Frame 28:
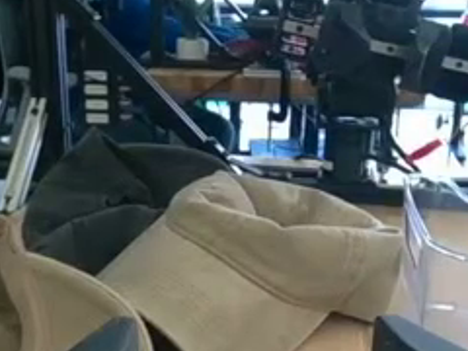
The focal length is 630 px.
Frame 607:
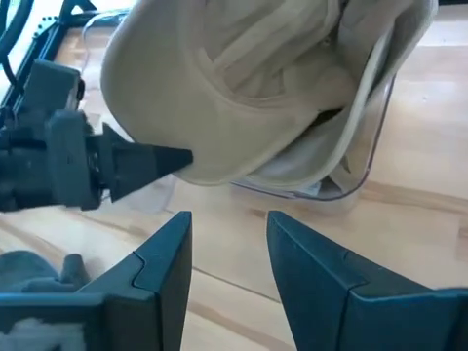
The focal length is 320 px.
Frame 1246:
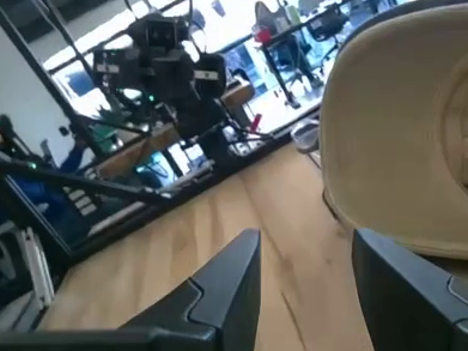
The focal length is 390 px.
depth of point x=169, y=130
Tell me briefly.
Its depth is about 1776 mm.

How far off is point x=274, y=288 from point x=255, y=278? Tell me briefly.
Just about 320 mm.

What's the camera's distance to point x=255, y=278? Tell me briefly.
It's about 86 mm away.

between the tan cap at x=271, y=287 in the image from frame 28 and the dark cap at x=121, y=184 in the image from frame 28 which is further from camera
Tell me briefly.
The dark cap is further.

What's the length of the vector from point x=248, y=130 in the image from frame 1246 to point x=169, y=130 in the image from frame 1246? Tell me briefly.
About 1026 mm.

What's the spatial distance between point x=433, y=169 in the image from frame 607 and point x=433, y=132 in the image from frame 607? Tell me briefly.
Approximately 39 mm.

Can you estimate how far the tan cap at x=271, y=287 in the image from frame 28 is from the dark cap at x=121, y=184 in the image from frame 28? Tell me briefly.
roughly 214 mm

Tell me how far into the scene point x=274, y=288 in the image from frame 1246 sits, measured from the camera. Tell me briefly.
Depth: 390 mm.

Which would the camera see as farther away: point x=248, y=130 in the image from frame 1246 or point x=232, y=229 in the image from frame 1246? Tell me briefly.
It would be point x=248, y=130 in the image from frame 1246.

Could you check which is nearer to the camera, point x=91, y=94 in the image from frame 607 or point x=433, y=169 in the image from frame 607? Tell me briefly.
I'd say point x=433, y=169 in the image from frame 607.

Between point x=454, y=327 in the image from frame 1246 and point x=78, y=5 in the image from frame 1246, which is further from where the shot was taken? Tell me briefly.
Farther: point x=78, y=5 in the image from frame 1246

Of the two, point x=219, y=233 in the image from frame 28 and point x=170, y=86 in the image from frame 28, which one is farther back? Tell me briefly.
The more distant is point x=170, y=86 in the image from frame 28.

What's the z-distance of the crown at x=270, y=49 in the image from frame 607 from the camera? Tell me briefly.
About 283 mm from the camera.

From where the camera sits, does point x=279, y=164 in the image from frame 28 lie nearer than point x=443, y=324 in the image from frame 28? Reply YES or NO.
NO

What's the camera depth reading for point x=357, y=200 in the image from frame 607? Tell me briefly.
336 mm.

